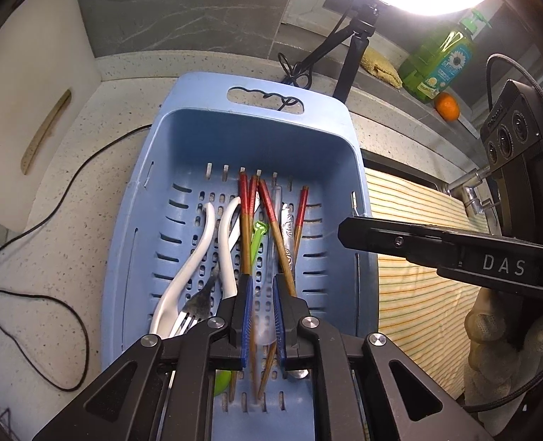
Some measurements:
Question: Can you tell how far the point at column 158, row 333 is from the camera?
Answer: Approx. 13.8 cm.

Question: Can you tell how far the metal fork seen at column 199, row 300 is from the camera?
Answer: Approx. 17.2 cm.

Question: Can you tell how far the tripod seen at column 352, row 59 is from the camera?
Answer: Approx. 20.4 cm.

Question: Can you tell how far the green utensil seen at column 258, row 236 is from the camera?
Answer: Approx. 20.5 cm.

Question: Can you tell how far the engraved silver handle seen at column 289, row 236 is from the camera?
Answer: Approx. 21.5 cm.

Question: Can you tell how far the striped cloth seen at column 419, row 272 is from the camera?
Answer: Approx. 23.3 cm.

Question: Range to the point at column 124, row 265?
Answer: Approx. 11.2 cm.

